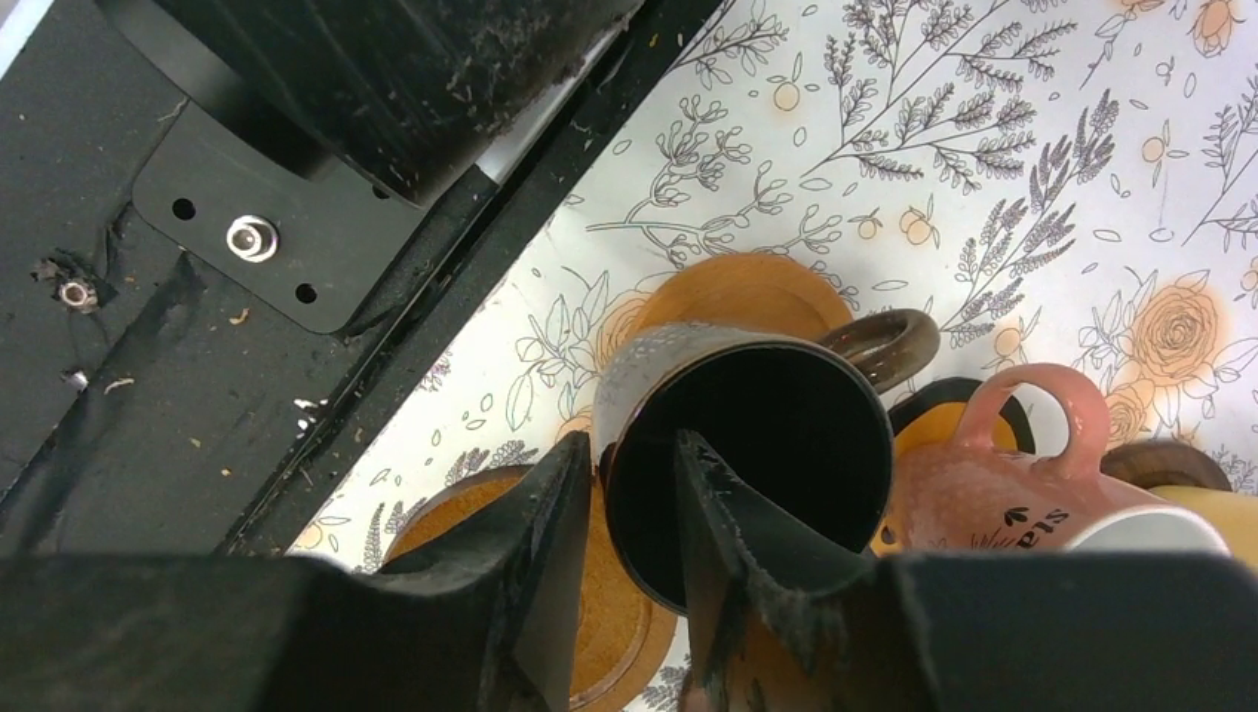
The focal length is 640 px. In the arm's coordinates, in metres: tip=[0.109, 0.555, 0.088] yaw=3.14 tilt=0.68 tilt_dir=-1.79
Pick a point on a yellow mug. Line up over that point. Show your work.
Yellow mug: pixel (1224, 508)
Going straight down, the gripper lands at: (595, 369)
Error right in the image ≈ 0.231 m
Error up in the image ≈ -0.055 m
Image right, in the arm's axes = (cos(yaw), sin(yaw)) = (cos(3.14), sin(3.14)) = (-1.000, 0.002)
Image up, in the arm's axes = (-sin(yaw), cos(yaw)) = (-0.002, -1.000)
Move = error right × image right + error up × image up = 0.231 × (-1.000, 0.002) + (-0.055) × (-0.002, -1.000) = (-0.231, 0.055) m
Target = tip + move = (0.109, 0.555) + (-0.231, 0.055) = (-0.122, 0.610) m
Length of the move = √((-0.231)² + 0.055²) = 0.237 m
Lined up already (within 0.02 m)? 0.237 ≥ 0.02, so no
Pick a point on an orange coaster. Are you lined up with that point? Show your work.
Orange coaster: pixel (757, 292)
Going straight down, the gripper lands at: (595, 369)
Error right in the image ≈ 0.056 m
Error up in the image ≈ 0.026 m
Image right, in the arm's axes = (cos(yaw), sin(yaw)) = (cos(3.14), sin(3.14)) = (-1.000, 0.002)
Image up, in the arm's axes = (-sin(yaw), cos(yaw)) = (-0.002, -1.000)
Move = error right × image right + error up × image up = 0.056 × (-1.000, 0.002) + 0.026 × (-0.002, -1.000) = (-0.056, -0.026) m
Target = tip + move = (0.109, 0.555) + (-0.056, -0.026) = (0.053, 0.529) m
Length of the move = √((-0.056)² + (-0.026)²) = 0.062 m
Lined up (within 0.02 m)? 0.062 ≥ 0.02, so no
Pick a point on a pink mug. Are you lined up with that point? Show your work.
Pink mug: pixel (981, 497)
Going straight down, the gripper lands at: (595, 369)
Error right in the image ≈ 0.112 m
Error up in the image ≈ -0.033 m
Image right, in the arm's axes = (cos(yaw), sin(yaw)) = (cos(3.14), sin(3.14)) = (-1.000, 0.002)
Image up, in the arm's axes = (-sin(yaw), cos(yaw)) = (-0.002, -1.000)
Move = error right × image right + error up × image up = 0.112 × (-1.000, 0.002) + (-0.033) × (-0.002, -1.000) = (-0.112, 0.033) m
Target = tip + move = (0.109, 0.555) + (-0.112, 0.033) = (-0.003, 0.588) m
Length of the move = √((-0.112)² + 0.033²) = 0.117 m
Lined up (within 0.02 m)? 0.117 ≥ 0.02, so no
